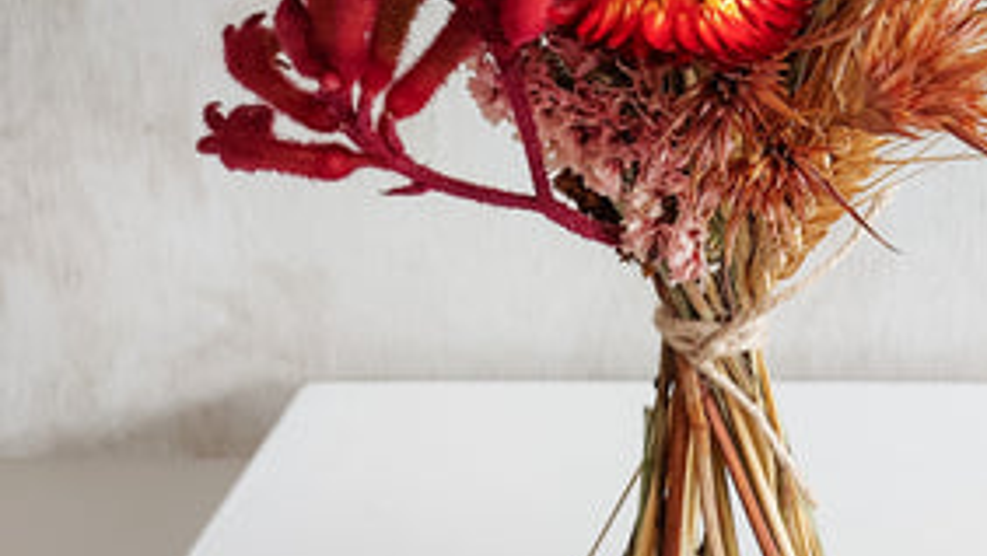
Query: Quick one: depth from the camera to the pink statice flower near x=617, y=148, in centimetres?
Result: Roughly 59.7 cm
